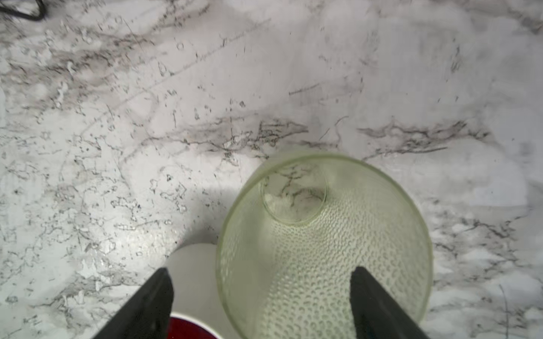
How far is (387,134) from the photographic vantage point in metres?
0.203

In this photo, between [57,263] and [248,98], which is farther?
[57,263]

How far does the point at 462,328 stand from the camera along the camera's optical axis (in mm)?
230

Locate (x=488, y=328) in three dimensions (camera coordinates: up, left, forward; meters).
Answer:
(-0.119, -0.176, 0.231)

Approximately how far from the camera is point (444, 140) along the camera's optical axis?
205mm

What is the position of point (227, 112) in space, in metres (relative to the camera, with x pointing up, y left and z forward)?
(0.044, 0.036, 0.199)

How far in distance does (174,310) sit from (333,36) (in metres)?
0.200

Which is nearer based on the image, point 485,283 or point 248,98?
point 248,98

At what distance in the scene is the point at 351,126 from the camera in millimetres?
202

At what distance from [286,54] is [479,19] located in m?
0.149

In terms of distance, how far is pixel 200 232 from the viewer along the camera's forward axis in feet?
0.704

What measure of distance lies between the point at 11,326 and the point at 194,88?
10.00 inches

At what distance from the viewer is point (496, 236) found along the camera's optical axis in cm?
21.8

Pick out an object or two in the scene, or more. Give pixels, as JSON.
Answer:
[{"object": "frosted yellow-green cup", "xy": [323, 248]}]

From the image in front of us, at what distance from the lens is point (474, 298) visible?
22.6 cm

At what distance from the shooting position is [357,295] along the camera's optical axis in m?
0.096

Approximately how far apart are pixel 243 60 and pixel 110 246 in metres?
0.184

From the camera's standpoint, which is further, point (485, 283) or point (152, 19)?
point (485, 283)
